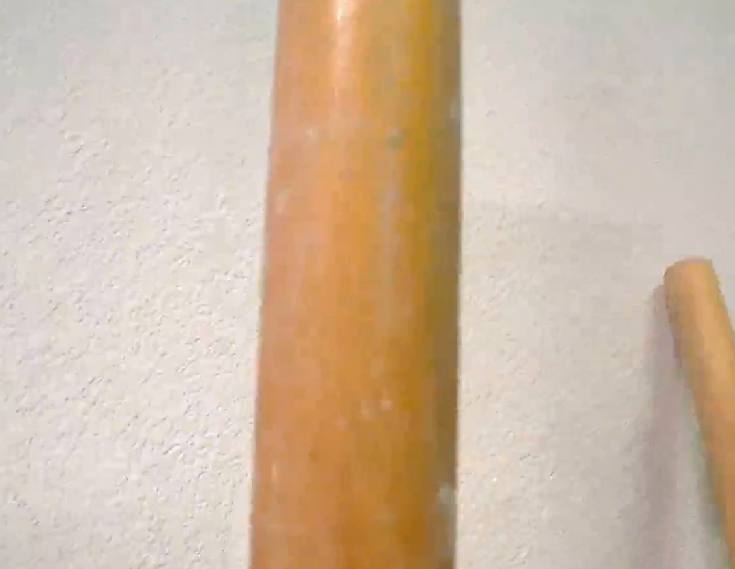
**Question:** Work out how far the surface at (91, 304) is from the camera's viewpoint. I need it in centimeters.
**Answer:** ~31 cm

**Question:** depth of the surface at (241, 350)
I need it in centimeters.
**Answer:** ~32 cm

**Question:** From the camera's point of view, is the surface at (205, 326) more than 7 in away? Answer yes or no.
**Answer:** yes

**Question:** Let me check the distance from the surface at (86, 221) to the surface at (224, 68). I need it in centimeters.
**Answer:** ~11 cm

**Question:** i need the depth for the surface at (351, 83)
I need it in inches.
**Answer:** ~4 in

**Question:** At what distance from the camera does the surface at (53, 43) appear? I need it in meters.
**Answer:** ~0.33 m

